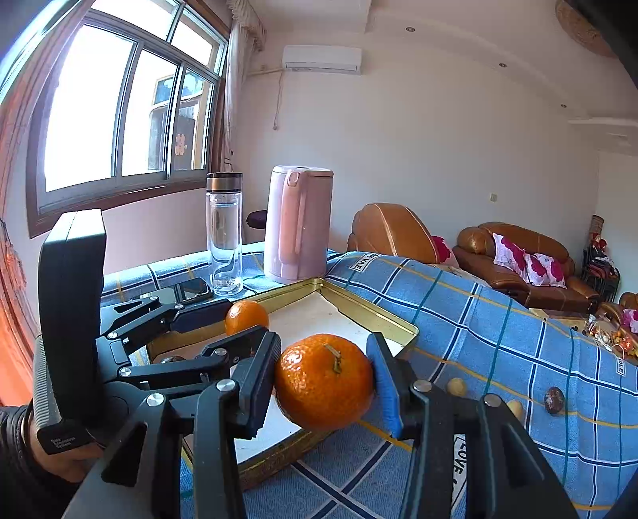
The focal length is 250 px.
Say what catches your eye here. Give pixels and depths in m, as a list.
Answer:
- tablecloth (499, 339): 0.311 m
- stemmed orange (324, 381): 0.089 m

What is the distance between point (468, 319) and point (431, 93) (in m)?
2.68

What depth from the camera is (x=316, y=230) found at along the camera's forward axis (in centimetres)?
46.4

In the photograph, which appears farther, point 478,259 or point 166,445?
point 478,259

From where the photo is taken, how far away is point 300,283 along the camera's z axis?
1.257 ft

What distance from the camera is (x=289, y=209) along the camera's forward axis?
37.7cm

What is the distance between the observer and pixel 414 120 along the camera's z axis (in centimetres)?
203.7

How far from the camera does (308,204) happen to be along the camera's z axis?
423 mm

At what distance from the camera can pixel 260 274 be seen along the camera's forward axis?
1.720ft

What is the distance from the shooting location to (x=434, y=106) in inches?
76.37

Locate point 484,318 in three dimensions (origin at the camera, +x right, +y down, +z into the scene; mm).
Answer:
(277, 74, 346)

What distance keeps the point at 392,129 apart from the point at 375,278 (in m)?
2.29

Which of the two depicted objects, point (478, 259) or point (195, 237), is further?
point (478, 259)

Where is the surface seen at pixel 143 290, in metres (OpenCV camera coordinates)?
(-0.337, 0.030, 0.373)

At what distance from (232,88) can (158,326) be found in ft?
7.77

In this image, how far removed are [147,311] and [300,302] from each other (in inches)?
10.17

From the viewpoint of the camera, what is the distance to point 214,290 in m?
0.43

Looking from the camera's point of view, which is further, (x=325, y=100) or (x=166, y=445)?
(x=325, y=100)
